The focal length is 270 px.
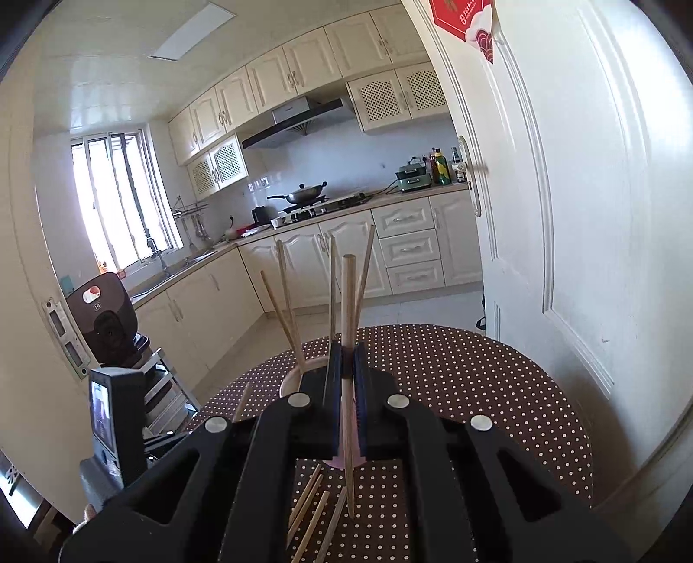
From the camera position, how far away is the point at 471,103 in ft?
1.585

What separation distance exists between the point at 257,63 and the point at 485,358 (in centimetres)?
235.2

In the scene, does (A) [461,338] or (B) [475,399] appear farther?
(A) [461,338]

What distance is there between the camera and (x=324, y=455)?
6.8 centimetres

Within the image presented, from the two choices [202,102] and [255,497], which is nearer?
[255,497]

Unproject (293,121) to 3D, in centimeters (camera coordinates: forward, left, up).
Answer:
(163.8, 37.3, 114.7)

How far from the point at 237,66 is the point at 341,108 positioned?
3.340 feet

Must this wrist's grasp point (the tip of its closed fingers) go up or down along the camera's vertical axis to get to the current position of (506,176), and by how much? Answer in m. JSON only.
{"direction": "up", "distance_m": 0.260}

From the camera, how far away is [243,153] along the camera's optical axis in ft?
6.524

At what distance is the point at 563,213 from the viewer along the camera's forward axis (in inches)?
11.51

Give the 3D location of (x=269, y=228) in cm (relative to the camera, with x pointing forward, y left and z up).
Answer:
(217.7, 64.5, 46.4)

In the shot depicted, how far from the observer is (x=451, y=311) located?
1.628 metres

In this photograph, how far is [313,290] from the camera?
6.804ft

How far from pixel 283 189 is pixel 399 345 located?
7.176ft

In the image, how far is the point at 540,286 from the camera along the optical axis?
1.355 ft

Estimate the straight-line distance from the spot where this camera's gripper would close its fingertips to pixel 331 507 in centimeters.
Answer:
19.5

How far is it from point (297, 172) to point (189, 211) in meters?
1.092

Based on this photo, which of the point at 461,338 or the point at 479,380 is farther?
the point at 461,338

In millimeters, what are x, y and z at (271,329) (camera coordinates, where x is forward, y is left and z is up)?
(2108, 599, -380)

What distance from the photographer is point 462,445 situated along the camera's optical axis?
6.4 centimetres

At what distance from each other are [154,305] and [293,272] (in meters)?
1.076

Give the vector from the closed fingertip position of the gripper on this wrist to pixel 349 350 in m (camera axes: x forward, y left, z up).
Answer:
(0.001, -0.001, 0.003)

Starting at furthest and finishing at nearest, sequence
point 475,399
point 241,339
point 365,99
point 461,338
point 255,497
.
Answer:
point 241,339
point 365,99
point 461,338
point 475,399
point 255,497

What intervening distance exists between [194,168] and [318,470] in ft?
8.916

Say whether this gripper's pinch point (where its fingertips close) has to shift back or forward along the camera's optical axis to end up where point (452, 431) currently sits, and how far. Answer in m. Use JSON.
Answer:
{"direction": "back", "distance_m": 0.058}

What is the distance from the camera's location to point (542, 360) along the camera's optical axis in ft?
1.390

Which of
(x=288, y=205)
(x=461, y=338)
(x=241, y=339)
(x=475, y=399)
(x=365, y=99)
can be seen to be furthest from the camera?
(x=288, y=205)
